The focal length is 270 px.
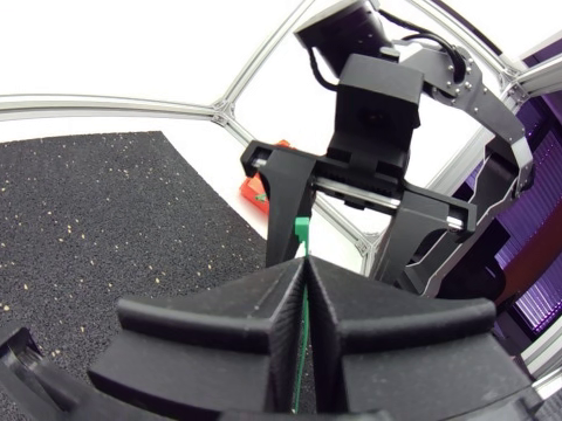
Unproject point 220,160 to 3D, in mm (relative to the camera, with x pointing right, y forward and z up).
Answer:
(-162, 687, 130)

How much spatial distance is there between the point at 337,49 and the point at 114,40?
500 mm

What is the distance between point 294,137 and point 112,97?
0.576m

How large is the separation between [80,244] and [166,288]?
0.122 metres

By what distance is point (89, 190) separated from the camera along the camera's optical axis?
1.022ft

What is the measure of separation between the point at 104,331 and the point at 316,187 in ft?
0.811

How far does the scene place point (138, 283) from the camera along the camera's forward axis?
276 millimetres

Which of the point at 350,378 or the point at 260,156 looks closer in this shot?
the point at 350,378

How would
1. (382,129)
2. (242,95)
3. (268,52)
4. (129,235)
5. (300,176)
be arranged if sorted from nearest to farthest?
(382,129) → (300,176) → (129,235) → (268,52) → (242,95)

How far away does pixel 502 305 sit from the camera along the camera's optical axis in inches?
53.29

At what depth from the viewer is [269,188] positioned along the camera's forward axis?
0.177 m

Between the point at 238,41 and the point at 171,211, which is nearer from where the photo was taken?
the point at 171,211

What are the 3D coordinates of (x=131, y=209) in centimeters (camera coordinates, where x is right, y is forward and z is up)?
(-22.1, 34.8, -0.3)

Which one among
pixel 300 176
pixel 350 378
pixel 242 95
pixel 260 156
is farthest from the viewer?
pixel 242 95

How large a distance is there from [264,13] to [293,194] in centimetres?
77.8

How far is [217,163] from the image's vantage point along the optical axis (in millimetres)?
663

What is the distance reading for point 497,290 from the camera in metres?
1.120

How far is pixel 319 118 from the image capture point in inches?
31.97

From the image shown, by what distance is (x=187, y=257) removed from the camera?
361 millimetres

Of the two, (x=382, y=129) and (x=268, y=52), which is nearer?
(x=382, y=129)

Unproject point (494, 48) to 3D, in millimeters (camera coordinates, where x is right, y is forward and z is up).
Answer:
(678, 521, 513)

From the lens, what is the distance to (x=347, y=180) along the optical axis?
0.159 m

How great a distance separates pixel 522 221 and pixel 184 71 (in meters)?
3.062
